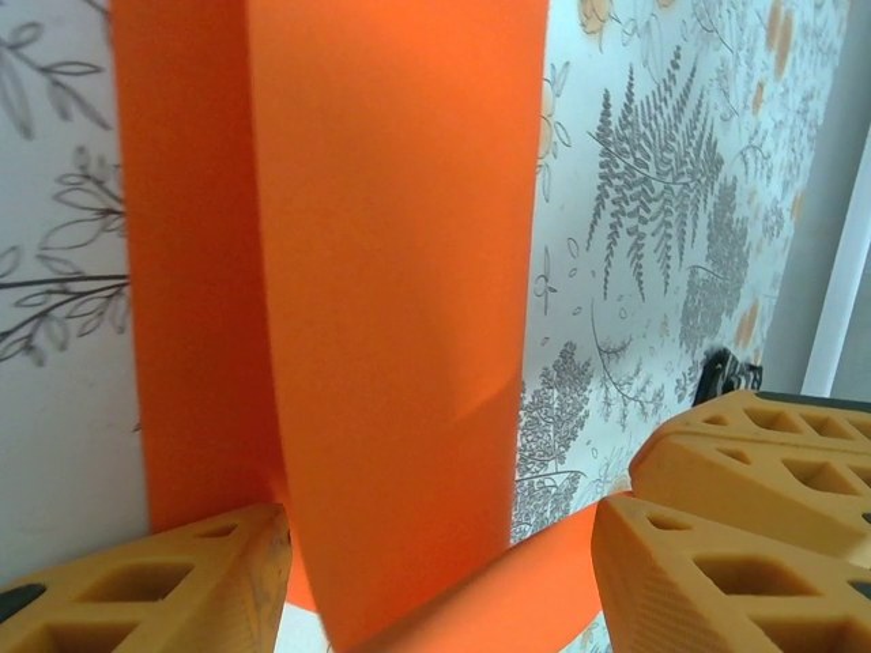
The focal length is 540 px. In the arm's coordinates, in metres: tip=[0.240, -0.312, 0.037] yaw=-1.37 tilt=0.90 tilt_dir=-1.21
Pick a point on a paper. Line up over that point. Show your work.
Paper: at (393, 271)
Spot straight below the gripper: (348, 478)
Gap right in the picture ~ 0.014 m
Gap up in the picture ~ 0.040 m
Picture right, in the arm's axes = (cos(yaw), sin(yaw)) = (cos(-1.37), sin(-1.37)) = (0.199, -0.980)
Picture up, in the arm's axes = (-sin(yaw), cos(yaw)) = (0.980, 0.199)
Move = gap right * picture right + gap up * picture up = 0.014 * (0.199, -0.980) + 0.040 * (0.980, 0.199) = (0.042, -0.006) m
New position = tip + move = (0.240, -0.312) + (0.042, -0.006) = (0.282, -0.318) m
Distance to move = sqrt(0.042**2 + (-0.006)**2) = 0.042 m
Already lined up (within 0.02 m)? 0.042 >= 0.02, so no
